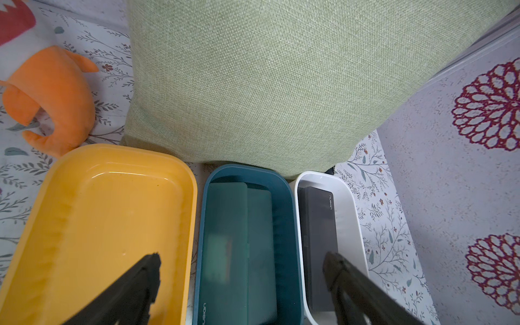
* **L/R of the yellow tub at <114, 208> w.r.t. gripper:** left
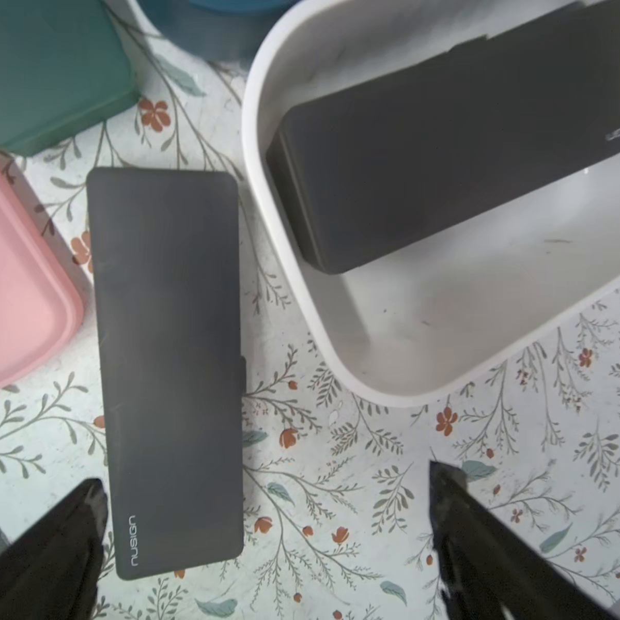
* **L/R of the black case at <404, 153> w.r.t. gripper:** right
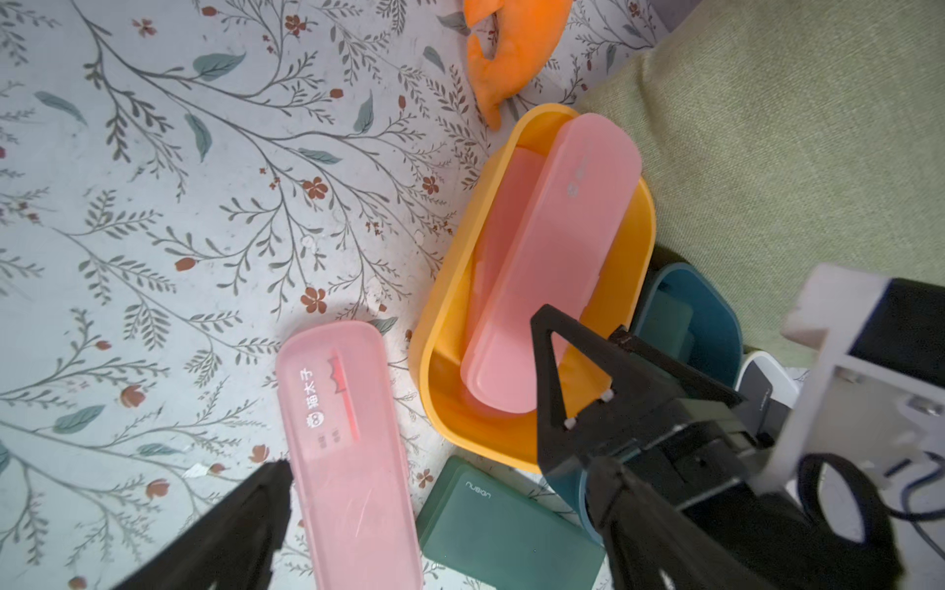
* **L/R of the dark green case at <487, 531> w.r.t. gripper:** right
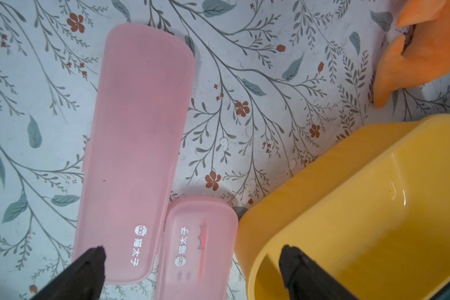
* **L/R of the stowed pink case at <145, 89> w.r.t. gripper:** left
